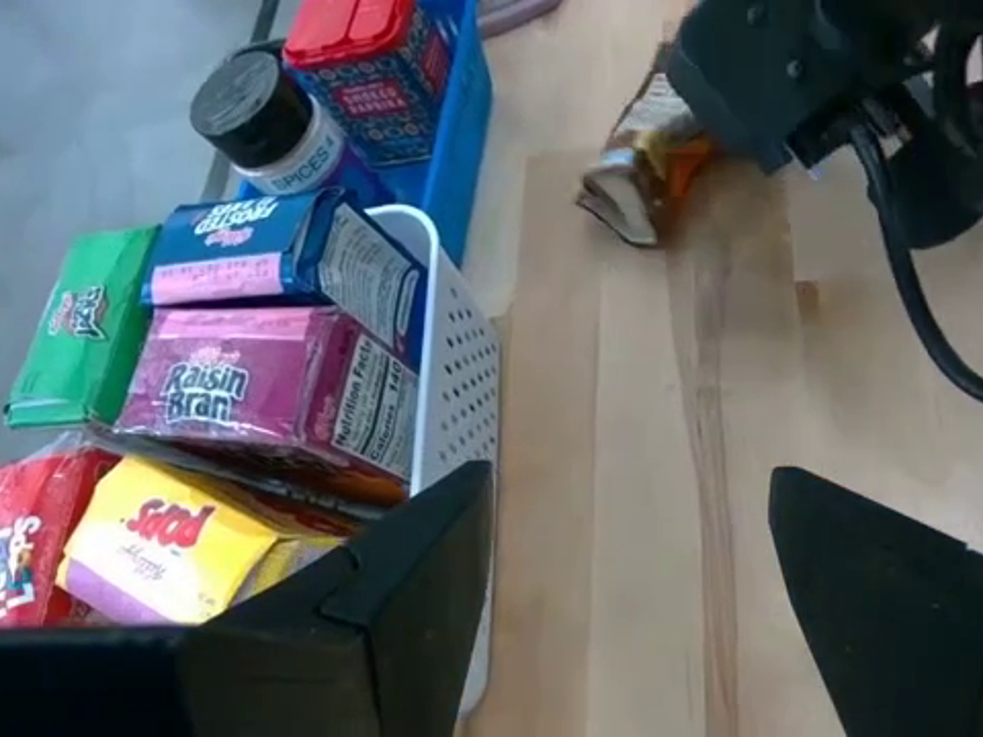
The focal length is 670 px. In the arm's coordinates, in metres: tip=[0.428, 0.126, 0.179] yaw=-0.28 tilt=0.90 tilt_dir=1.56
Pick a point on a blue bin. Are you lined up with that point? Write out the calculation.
Blue bin: at (433, 185)
Spot straight below the gripper: (743, 628)
Gap right in the picture ≈ -0.105 m
Gap up in the picture ≈ 0.181 m
Picture right, in the arm's axes = (cos(yaw), sin(yaw)) = (cos(-0.28), sin(-0.28)) = (0.961, -0.276)
Picture up, in the arm's axes = (-sin(yaw), cos(yaw)) = (0.276, 0.961)
Move = gap right * picture right + gap up * picture up = -0.105 * (0.961, -0.276) + 0.181 * (0.276, 0.961) = (-0.051, 0.203) m
Goal = tip + move = (0.428, 0.126) + (-0.051, 0.203) = (0.377, 0.329) m
Distance to move = sqrt((-0.051)^2 + 0.203^2) = 0.209 m
Lined up (within 0.02 m)? 0.209 >= 0.02, so no
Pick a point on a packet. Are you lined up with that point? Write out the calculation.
Packet: at (656, 154)
Spot straight below the gripper: (743, 628)
Gap right in the picture ≈ -0.008 m
Gap up in the picture ≈ 0.189 m
Picture right, in the arm's axes = (cos(yaw), sin(yaw)) = (cos(-0.28), sin(-0.28)) = (0.961, -0.276)
Picture up, in the arm's axes = (-sin(yaw), cos(yaw)) = (0.276, 0.961)
Move = gap right * picture right + gap up * picture up = -0.008 * (0.961, -0.276) + 0.189 * (0.276, 0.961) = (0.044, 0.184) m
Goal = tip + move = (0.428, 0.126) + (0.044, 0.184) = (0.472, 0.310) m
Distance to move = sqrt(0.044^2 + 0.184^2) = 0.189 m
Lined up (within 0.02 m)? 0.189 >= 0.02, so no
